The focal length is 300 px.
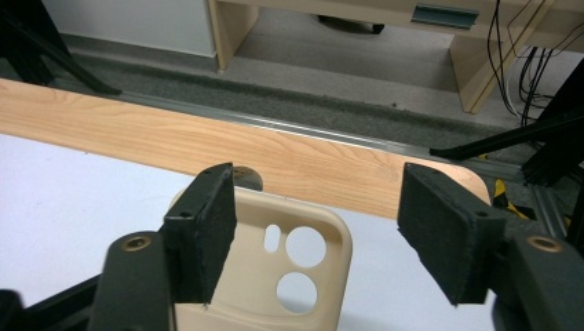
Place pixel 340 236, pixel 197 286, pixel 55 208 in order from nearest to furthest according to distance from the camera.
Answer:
pixel 197 286
pixel 340 236
pixel 55 208

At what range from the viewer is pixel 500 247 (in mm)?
68

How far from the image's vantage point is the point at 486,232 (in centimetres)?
6.7

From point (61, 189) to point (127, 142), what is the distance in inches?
3.32

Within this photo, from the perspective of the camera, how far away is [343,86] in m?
1.439

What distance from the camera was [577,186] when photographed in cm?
110.9

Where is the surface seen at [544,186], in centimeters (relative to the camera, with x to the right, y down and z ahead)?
(94.5, 8.1, 110.5)

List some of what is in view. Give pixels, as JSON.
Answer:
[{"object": "case", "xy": [289, 275]}]

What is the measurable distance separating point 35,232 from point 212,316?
0.195 meters

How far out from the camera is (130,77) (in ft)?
4.684

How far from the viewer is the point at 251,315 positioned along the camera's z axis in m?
0.136

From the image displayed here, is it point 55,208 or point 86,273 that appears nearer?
point 86,273

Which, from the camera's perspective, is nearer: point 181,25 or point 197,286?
point 197,286

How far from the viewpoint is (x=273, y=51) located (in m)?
1.610

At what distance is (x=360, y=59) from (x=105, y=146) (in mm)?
1485

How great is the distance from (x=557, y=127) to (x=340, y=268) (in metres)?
1.108

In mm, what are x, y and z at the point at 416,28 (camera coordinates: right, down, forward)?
(470, -512, 1114)

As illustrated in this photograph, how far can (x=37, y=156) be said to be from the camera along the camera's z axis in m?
0.284
